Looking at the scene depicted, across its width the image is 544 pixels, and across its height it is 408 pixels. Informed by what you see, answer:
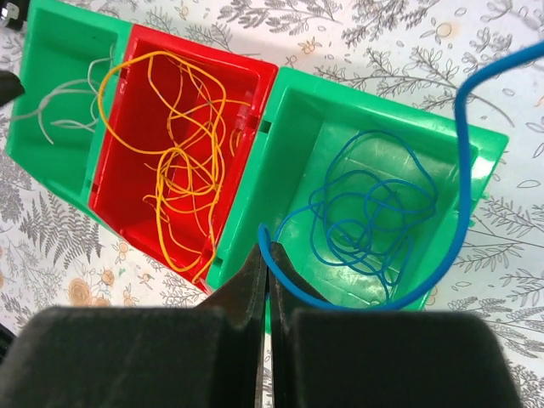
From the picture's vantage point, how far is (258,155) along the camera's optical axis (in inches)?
7.71

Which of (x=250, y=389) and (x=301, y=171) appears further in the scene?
(x=301, y=171)

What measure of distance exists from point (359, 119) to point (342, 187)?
0.07 m

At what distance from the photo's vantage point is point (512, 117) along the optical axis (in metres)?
0.21

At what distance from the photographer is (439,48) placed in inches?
8.81

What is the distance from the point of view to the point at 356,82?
248 millimetres

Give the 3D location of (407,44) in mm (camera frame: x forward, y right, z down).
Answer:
(232, 95, -114)

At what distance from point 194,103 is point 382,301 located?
0.23 metres

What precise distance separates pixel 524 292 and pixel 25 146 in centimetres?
42.1

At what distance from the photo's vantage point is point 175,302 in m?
0.33

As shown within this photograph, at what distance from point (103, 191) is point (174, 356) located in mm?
259

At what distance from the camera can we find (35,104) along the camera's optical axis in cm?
30.1

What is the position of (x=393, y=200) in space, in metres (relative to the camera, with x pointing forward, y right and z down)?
(0.240, 0.088, -0.005)

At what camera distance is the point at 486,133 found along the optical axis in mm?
149

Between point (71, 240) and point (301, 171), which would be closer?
point (301, 171)

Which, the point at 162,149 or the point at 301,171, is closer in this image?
the point at 301,171

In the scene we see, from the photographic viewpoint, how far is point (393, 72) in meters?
0.24
